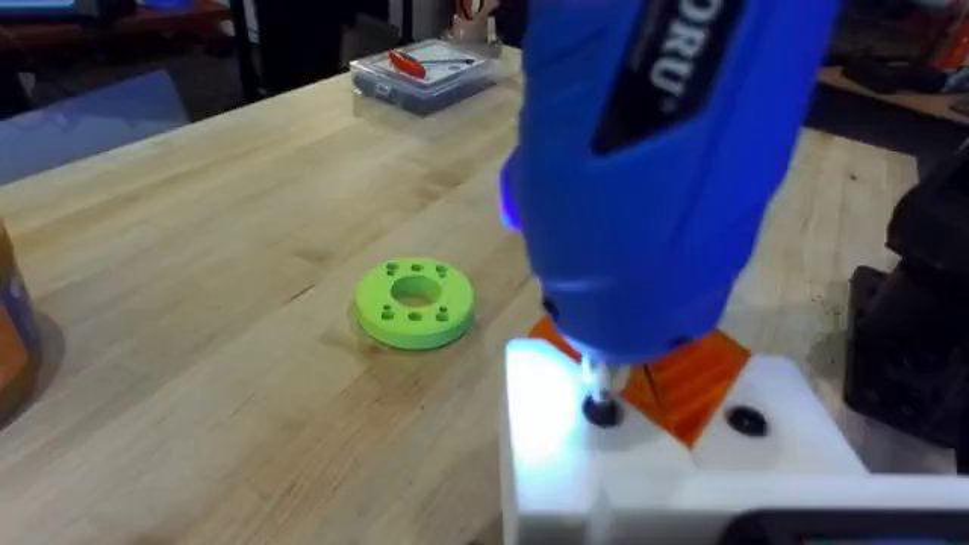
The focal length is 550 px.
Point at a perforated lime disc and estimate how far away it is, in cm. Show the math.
Position in the image: (415, 292)
Edges: (356, 303), (473, 303)
Size in pixels = 473 − 356 = 117 px
True size ≈ 8.5 cm
Distance from the camera = focal length × true size / size in pixels = 550 × 8.5 / 117 = 40.0 cm
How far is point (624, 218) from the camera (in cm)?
10.4
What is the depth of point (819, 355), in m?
0.434
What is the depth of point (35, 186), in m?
0.511
